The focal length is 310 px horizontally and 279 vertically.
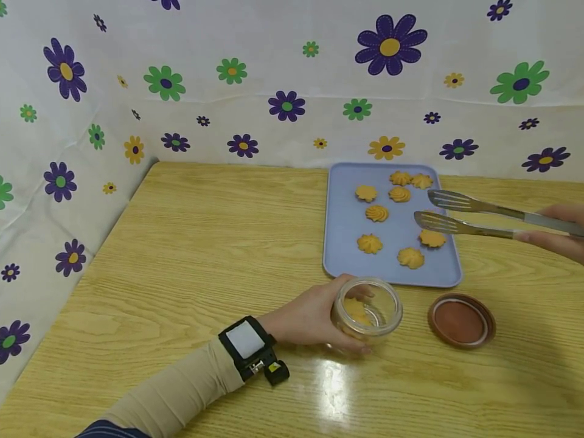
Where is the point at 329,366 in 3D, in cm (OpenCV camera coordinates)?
(5.2, 22.9, 43.8)

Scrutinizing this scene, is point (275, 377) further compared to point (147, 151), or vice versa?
point (147, 151)

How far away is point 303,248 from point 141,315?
0.978ft

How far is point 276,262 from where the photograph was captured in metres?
0.55

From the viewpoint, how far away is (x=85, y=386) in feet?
1.41

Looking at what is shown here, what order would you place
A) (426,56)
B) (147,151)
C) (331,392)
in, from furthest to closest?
(147,151) → (426,56) → (331,392)

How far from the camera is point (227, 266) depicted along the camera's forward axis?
545 millimetres

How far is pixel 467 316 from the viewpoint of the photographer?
46.9cm

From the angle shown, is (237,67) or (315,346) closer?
(315,346)

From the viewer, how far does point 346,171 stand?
0.67 m

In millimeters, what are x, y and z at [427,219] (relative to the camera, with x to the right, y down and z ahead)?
(176, 1, 414)

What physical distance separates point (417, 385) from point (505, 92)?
0.50 m

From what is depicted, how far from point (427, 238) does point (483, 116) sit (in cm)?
25.2

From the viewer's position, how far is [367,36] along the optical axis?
47.3 cm

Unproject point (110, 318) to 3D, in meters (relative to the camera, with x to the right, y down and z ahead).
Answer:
(-0.295, 0.179, 0.491)

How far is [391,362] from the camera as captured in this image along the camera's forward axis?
44.2 cm

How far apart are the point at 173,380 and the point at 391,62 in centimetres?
57.5

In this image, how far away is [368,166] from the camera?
26.66 inches

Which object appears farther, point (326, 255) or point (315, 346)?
point (326, 255)

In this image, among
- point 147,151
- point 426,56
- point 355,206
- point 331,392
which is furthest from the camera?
point 147,151

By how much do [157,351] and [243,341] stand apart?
173mm

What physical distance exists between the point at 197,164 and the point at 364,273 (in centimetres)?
47.1

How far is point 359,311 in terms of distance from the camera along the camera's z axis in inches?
18.21
